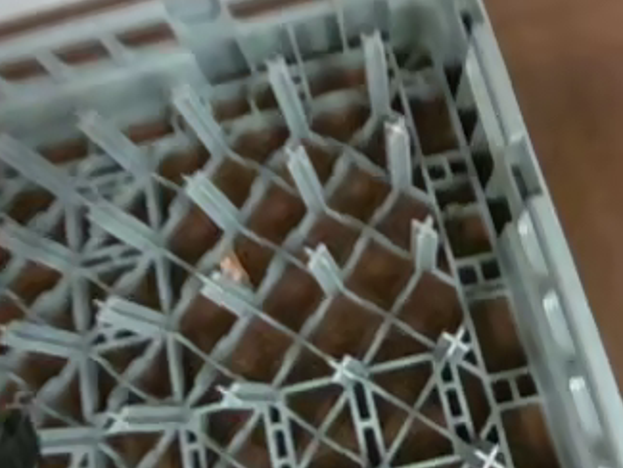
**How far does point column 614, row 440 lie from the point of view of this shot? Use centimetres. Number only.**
25

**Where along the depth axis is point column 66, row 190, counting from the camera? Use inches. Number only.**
16

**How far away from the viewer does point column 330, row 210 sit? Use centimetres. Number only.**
39

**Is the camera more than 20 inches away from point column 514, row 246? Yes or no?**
no

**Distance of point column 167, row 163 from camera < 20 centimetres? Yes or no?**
no

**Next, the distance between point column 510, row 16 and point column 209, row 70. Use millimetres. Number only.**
210

